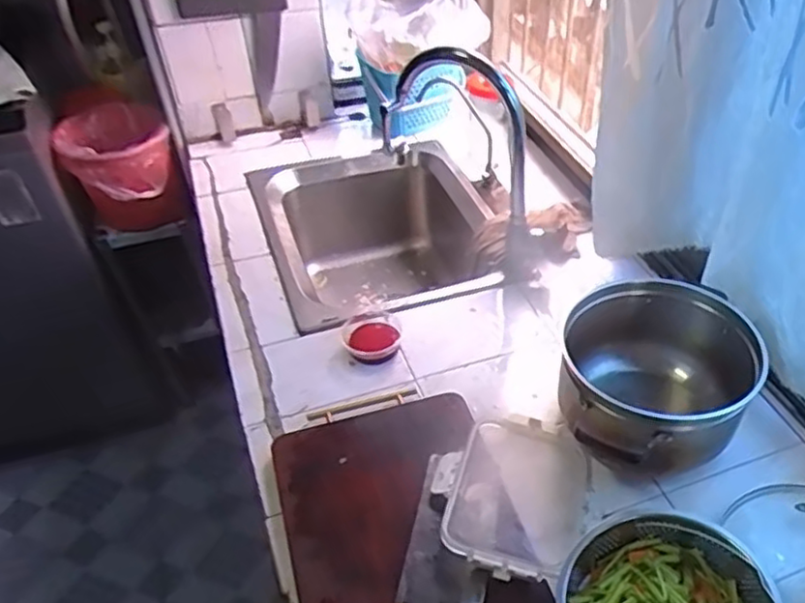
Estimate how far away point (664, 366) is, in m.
0.781
